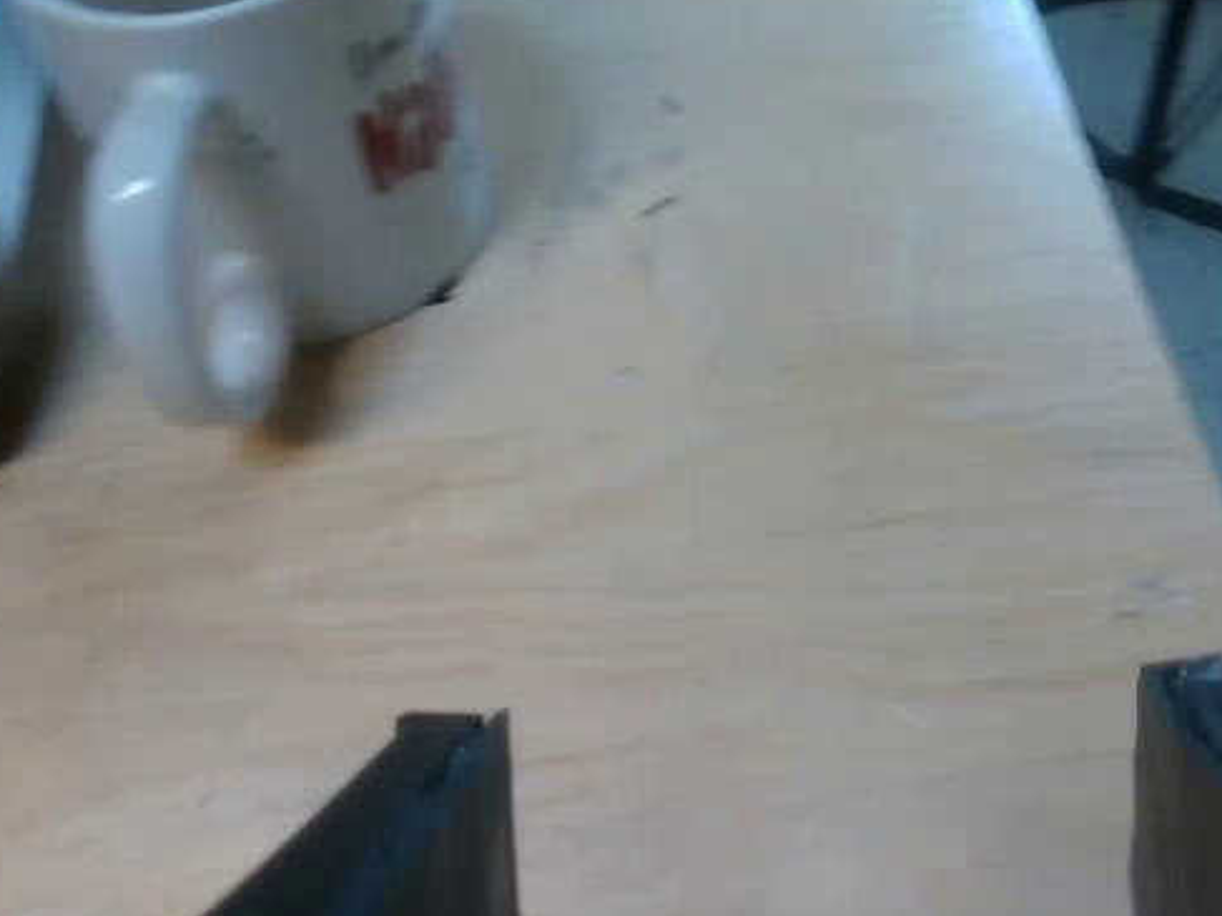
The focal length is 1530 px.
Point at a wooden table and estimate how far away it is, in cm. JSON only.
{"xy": [794, 525], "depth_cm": 32.8}
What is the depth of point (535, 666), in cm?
31.0
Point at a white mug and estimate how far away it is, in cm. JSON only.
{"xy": [252, 89], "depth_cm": 29.7}
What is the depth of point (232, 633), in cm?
31.6
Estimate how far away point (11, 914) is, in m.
0.284
